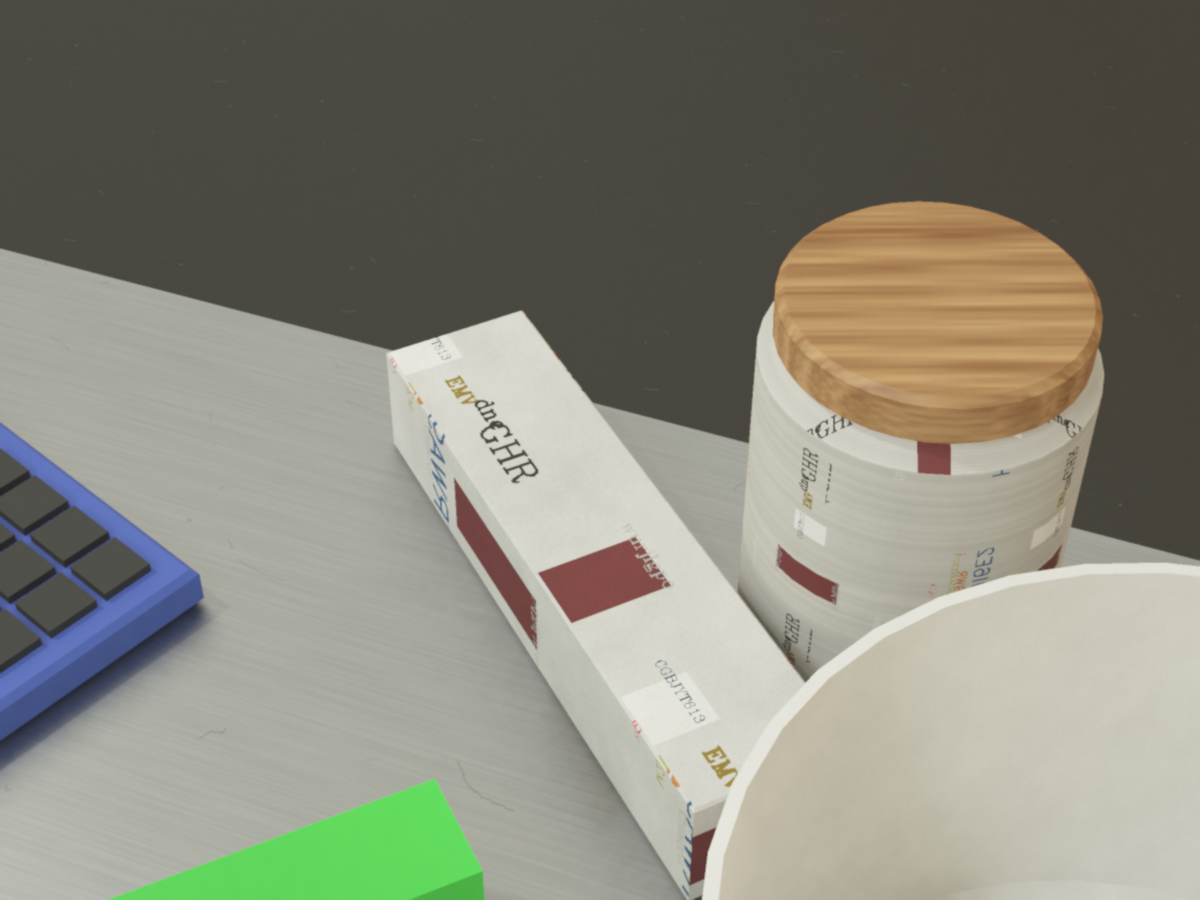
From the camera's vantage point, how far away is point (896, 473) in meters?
0.480

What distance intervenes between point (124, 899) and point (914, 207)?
0.852ft

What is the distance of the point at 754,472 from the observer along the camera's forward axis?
52.5 centimetres

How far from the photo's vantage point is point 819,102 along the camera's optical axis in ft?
7.760

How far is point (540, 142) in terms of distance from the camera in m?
2.302

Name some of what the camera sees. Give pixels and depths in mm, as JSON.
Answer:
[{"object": "box", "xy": [593, 576], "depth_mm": 542}]

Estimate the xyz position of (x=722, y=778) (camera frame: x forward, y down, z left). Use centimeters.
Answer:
(49.3, 8.0, -3.0)

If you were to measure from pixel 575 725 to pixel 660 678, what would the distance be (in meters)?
0.046

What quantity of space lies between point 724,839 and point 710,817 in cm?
10.5

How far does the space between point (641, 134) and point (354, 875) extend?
190.5cm

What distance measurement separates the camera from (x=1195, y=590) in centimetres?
44.2

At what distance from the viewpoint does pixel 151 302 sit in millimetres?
687

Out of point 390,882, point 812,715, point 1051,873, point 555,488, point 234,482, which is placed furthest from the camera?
point 234,482

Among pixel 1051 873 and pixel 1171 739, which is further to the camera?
pixel 1051 873

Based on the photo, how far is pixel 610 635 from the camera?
1.729ft

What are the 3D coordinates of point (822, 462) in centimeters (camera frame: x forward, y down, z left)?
(49.0, 0.3, -5.4)

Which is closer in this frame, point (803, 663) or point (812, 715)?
point (812, 715)

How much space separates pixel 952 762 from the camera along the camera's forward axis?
472 mm
